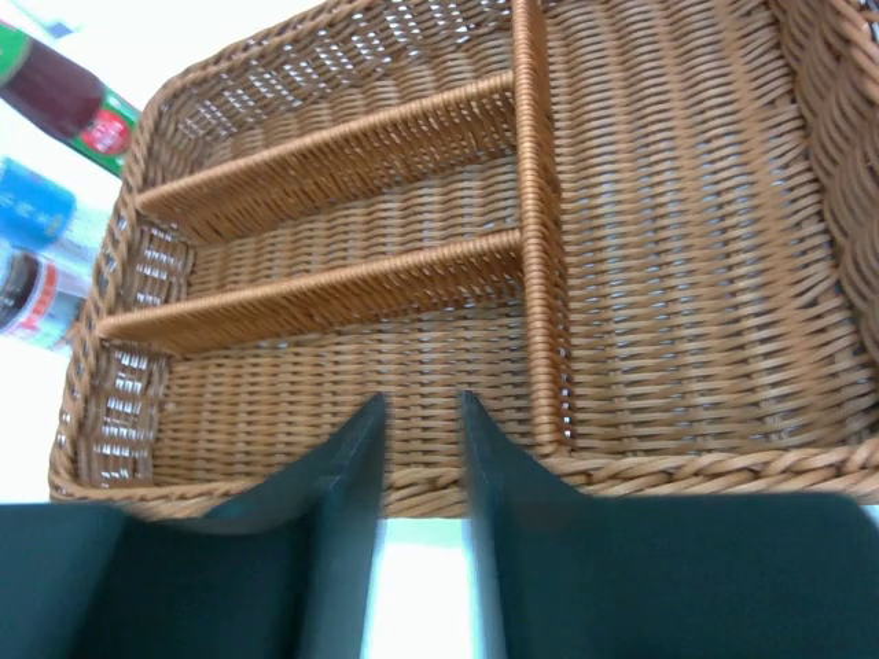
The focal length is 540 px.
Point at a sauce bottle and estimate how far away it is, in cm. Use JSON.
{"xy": [59, 95], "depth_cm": 33.9}
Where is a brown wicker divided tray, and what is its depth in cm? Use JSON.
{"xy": [584, 213], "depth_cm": 25.8}
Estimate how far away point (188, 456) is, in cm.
31.4
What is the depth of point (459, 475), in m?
0.188
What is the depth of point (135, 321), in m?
0.295
